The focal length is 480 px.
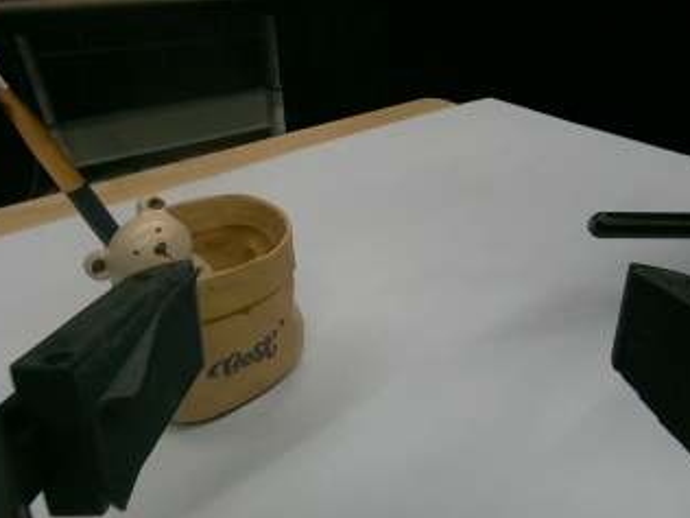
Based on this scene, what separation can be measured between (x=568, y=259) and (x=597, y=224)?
12.7 centimetres

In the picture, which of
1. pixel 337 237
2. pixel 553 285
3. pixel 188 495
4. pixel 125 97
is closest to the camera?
pixel 188 495

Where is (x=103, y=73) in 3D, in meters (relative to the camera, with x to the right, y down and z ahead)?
(-0.751, -0.580, 1.502)

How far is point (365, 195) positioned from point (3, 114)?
4.831 feet

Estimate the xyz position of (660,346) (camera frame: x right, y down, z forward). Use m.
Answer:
(0.057, 0.016, 0.082)

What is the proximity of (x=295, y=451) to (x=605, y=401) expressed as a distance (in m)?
0.149

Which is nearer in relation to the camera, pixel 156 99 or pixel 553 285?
pixel 553 285

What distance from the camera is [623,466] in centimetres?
19.5

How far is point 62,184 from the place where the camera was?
0.502 feet

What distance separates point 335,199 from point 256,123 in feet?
5.114

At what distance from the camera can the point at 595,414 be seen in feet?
0.713

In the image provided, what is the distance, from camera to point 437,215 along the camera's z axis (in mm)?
373

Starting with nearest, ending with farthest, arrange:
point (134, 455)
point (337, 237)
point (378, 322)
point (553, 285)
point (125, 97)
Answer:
1. point (134, 455)
2. point (378, 322)
3. point (553, 285)
4. point (337, 237)
5. point (125, 97)

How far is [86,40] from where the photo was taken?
1435 millimetres

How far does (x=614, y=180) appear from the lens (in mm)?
421

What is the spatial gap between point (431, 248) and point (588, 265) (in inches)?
4.20

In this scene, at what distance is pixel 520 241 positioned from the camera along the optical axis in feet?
1.115

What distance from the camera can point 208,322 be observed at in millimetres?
188

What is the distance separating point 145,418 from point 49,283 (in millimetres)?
278

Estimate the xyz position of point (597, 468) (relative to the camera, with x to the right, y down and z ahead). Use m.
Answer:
(0.107, 0.089, 0.195)

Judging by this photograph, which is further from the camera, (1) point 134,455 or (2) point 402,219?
(2) point 402,219

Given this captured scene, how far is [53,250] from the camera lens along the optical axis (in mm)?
336

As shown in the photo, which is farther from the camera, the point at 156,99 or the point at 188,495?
the point at 156,99
